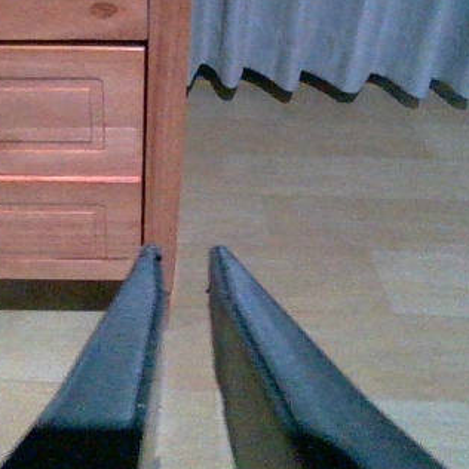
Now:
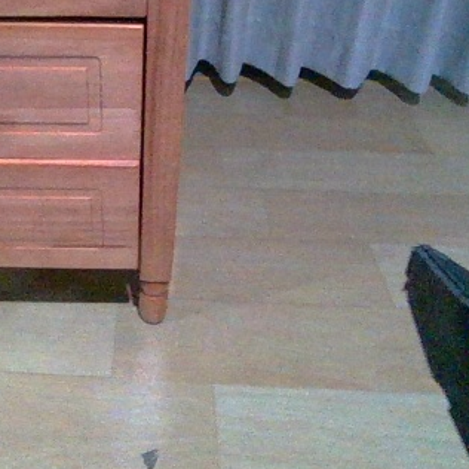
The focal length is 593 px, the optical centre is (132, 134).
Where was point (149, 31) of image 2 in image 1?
[150, 54]
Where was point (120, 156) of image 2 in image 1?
[123, 173]
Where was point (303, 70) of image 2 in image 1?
[303, 74]
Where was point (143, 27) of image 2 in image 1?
[144, 49]
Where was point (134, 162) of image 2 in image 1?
[136, 178]
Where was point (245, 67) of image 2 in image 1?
[246, 71]
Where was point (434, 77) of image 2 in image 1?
[433, 81]
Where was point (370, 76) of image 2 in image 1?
[370, 79]
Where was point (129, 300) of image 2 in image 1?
hidden
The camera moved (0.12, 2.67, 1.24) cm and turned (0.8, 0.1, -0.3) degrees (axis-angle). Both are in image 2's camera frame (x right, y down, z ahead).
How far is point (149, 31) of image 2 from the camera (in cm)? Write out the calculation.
In image 1: (150, 54)
Lens distortion: small
With the camera's turn undone = (150, 54) rotated by (-0.8, -0.1, 0.3) degrees = (149, 63)
Parallax in y = 63 − 31 = 32 px
Pixels from centre = 63 − 134 = -71 px
Depth = (focal length × move down − pixels from centre × move ahead) / parallax = (593 × 2.67 − (-71) × 1.24) / 32 = (1583.31 − (-88.04)) / 32 = 1671.35 / 32 = 52.2 cm
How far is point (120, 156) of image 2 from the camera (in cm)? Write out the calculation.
In image 1: (123, 173)
Lens distortion: small
With the camera's turn undone = (123, 173) rotated by (-0.8, -0.1, 0.3) degrees = (122, 181)
Parallax in y = 181 − 156 = 25 px
Pixels from centre = 181 − 134 = 47 px
Depth = (focal length × move down − pixels from centre × move ahead) / parallax = (593 × 2.67 − 47 × 1.24) / 25 = (1583.31 − 58.28) / 25 = 1525.03 / 25 = 61.0 cm
